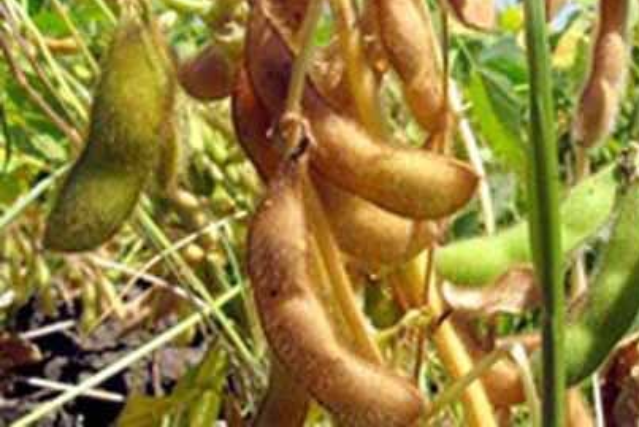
Input: From the camera, how far is the green soybean pod located at (116, 142)?
A: 40.1 centimeters
B: 20.5 centimeters
Output: A
Input: The spot at pixel (88, 199) — depth?
A: 39.9 centimeters
B: 174.5 centimeters
C: 83.5 centimeters
Output: A
Input: Determine whether the spot at pixel (271, 218) is positioned at a distance of less than 20 centimeters from the camera.
A: No
B: Yes
Output: A
Input: How long would a straight line from the green soybean pod located at (116, 142) to the spot at pixel (88, 199) be?
Output: 1.1 centimeters
Input: Taking depth into account, what's the distance between the spot at pixel (411, 278) and the spot at pixel (271, 218)?
A: 10.1 centimeters
B: 2.1 centimeters
C: 4.6 centimeters
Output: C
Input: Depth reading at the spot at pixel (411, 278)?
A: 27.0 centimeters
B: 11.8 centimeters
C: 40.7 centimeters
D: 17.9 centimeters
Output: C
Input: For this image, determine the depth of the spot at pixel (265, 111).
A: 38.3 centimeters
B: 21.5 centimeters
C: 68.0 centimeters
Output: A
